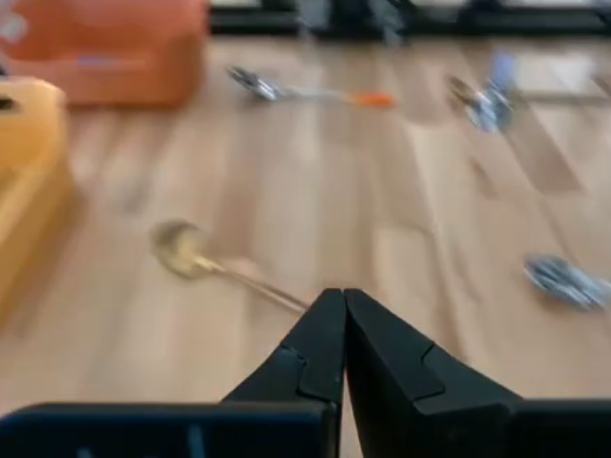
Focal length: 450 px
I'd like the distance from the camera to the spot at column 223, row 169. [millimeters]
=> 390 millimetres
Work out whether the spot at column 592, row 366 or the spot at column 561, row 39 is the more distant one.
=> The spot at column 561, row 39
What's the depth to the spot at column 528, row 304 (millimeters)?
=> 289 millimetres
From where this photo was taken, how far away is the spot at column 188, row 166 (millimeters)?
=> 394 millimetres
Figure out whether the spot at column 384, row 255 or the spot at column 571, row 52 is nearer the camera.
=> The spot at column 384, row 255
How far is the spot at column 571, row 52 away from the spot at column 561, row 39 (millimeters)?
=> 38 millimetres
